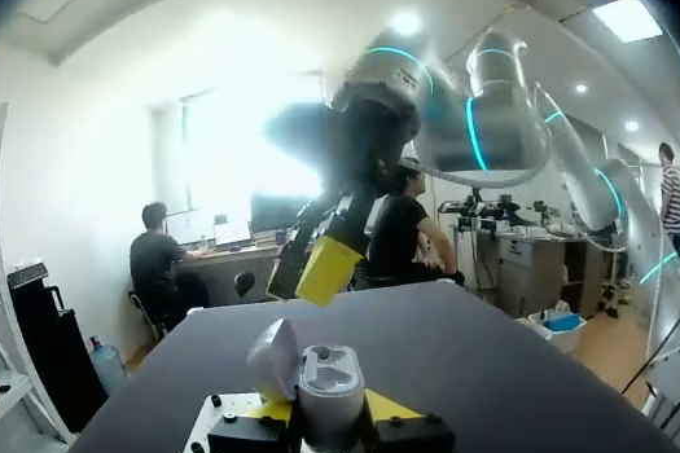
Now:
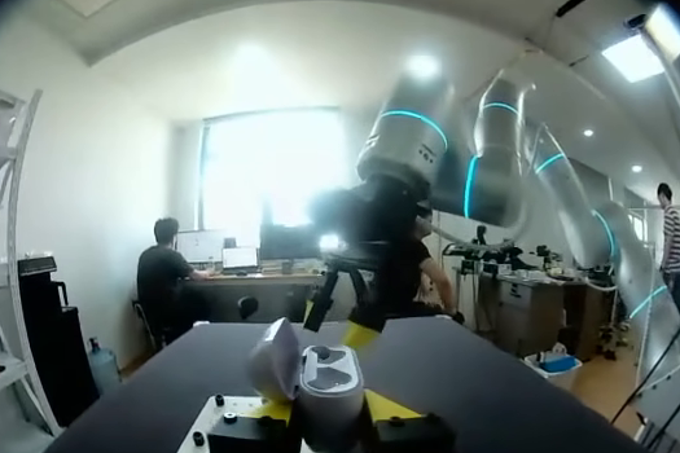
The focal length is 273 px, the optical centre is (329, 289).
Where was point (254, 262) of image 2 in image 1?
[247, 235]
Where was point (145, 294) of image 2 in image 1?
[140, 283]
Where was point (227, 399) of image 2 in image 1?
[224, 398]
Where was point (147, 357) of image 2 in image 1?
[149, 348]
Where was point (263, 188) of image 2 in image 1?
[249, 160]
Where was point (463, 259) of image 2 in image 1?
[459, 216]
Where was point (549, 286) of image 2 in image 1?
[550, 243]
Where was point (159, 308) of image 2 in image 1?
[156, 297]
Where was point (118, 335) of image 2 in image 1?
[118, 329]
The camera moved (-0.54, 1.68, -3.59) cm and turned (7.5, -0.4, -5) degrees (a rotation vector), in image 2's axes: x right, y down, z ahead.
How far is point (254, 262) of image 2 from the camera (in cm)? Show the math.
In image 1: (247, 235)
Lens distortion: small
Without the rotation = (247, 235) rotated by (-7.5, 0.4, 5) degrees = (254, 265)
Disparity in y = 265 − 262 = 3 px, too small to triangulate
Depth ≈ 238.6 cm
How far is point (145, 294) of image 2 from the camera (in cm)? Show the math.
In image 1: (140, 283)
Lens distortion: too large to triangulate
Depth ≈ 167.8 cm
